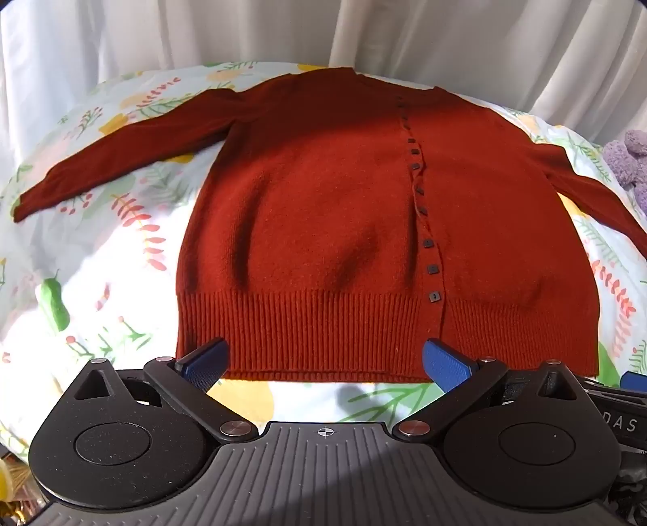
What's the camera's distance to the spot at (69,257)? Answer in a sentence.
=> The camera sees the spot at (69,257) at a depth of 25.2 cm.
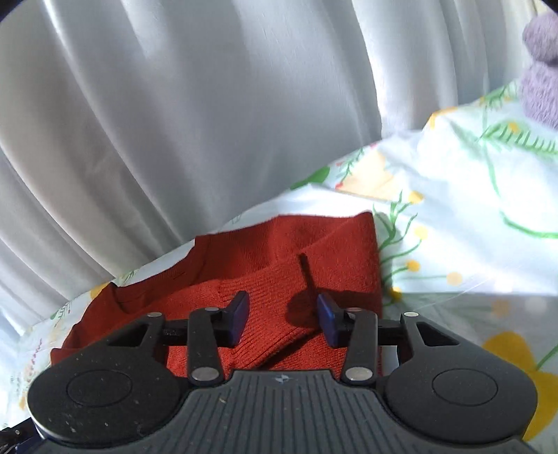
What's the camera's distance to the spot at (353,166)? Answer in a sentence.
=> The camera sees the spot at (353,166) at a depth of 27.7 cm.
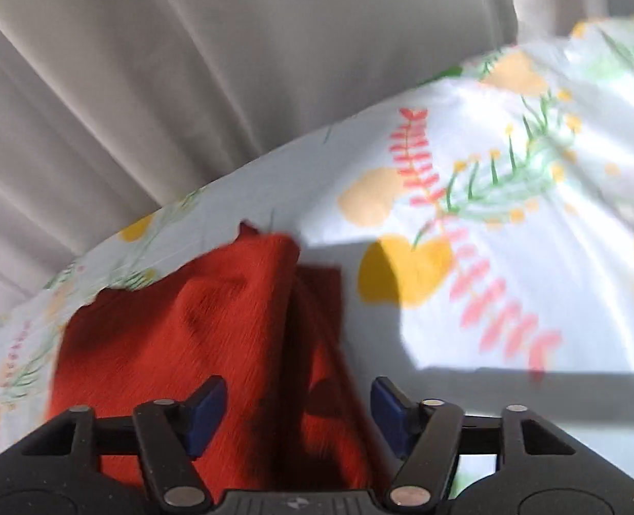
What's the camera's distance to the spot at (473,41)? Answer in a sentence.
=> The camera sees the spot at (473,41) at a depth of 37.0 cm.
